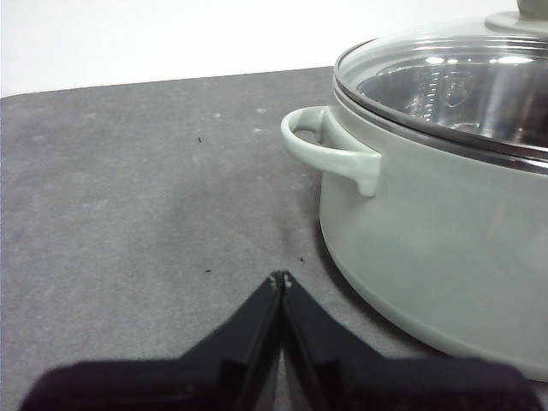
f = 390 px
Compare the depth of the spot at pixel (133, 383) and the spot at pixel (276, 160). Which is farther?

spot at pixel (276, 160)

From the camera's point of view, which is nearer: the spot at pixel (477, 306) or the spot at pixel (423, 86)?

spot at pixel (477, 306)

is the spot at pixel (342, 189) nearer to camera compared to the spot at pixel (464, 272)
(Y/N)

N.

